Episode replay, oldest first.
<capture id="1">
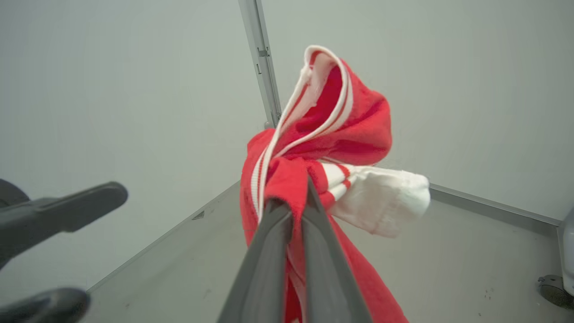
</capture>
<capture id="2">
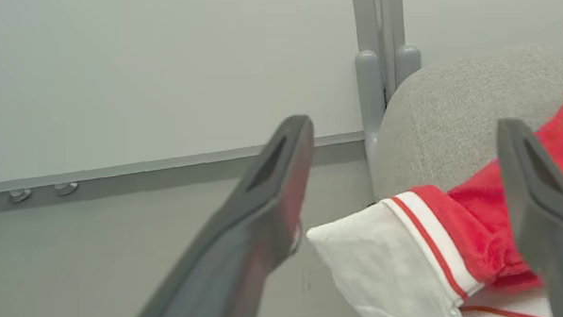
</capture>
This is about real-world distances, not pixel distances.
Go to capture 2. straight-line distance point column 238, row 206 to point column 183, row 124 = 0.765 metres
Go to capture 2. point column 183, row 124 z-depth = 0.837 metres
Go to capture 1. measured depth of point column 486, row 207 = 0.650 metres
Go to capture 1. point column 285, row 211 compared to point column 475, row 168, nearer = point column 285, row 211
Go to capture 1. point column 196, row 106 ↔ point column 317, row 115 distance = 0.637 metres
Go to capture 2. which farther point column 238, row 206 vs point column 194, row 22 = point column 194, row 22
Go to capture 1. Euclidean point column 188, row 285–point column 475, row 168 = 0.893 metres
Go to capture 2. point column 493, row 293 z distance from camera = 0.229 metres
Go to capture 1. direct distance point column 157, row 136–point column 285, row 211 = 0.653 metres
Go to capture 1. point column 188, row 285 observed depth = 0.644 metres
